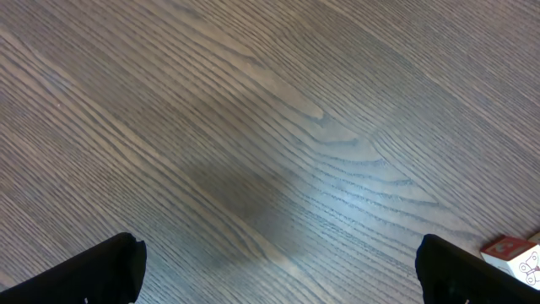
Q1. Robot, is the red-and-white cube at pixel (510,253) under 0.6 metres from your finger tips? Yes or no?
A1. Yes.

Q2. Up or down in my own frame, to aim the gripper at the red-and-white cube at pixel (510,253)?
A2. Down.

